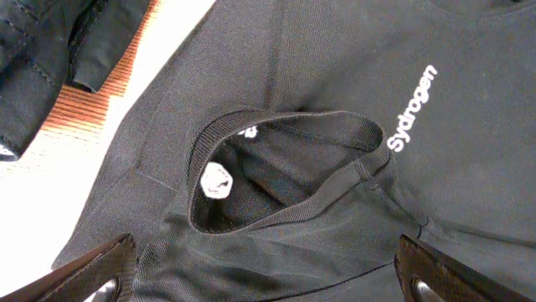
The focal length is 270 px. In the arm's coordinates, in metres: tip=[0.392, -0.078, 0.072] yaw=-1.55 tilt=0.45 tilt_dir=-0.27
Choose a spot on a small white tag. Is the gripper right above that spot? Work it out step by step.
Small white tag: at (216, 179)
Going straight down, the gripper lands at: (253, 210)
Gap right in the image ≈ -0.020 m
Gap up in the image ≈ 0.018 m
Image right, in the arm's axes = (cos(yaw), sin(yaw)) = (cos(-1.55), sin(-1.55)) = (0.021, -1.000)
Image up, in the arm's axes = (-sin(yaw), cos(yaw)) = (1.000, 0.021)
Move = gap right * image right + gap up * image up = -0.020 * (0.021, -1.000) + 0.018 * (1.000, 0.021) = (0.018, 0.020) m
Goal = tip + move = (0.392, -0.078) + (0.018, 0.020) = (0.410, -0.058) m
Length of the move = sqrt(0.018^2 + 0.020^2) = 0.027 m
Lined up (within 0.02 m)? 0.027 >= 0.02, so no
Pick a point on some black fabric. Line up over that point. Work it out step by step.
Black fabric: at (65, 38)
Going straight down, the gripper lands at: (253, 210)
Gap right in the image ≈ -0.092 m
Gap up in the image ≈ 0.086 m
Image right, in the arm's axes = (cos(yaw), sin(yaw)) = (cos(-1.55), sin(-1.55)) = (0.021, -1.000)
Image up, in the arm's axes = (-sin(yaw), cos(yaw)) = (1.000, 0.021)
Move = gap right * image right + gap up * image up = -0.092 * (0.021, -1.000) + 0.086 * (1.000, 0.021) = (0.084, 0.094) m
Goal = tip + move = (0.392, -0.078) + (0.084, 0.094) = (0.476, 0.016) m
Length of the move = sqrt(0.084^2 + 0.094^2) = 0.126 m
Lined up already (within 0.02 m)? 0.126 >= 0.02, so no
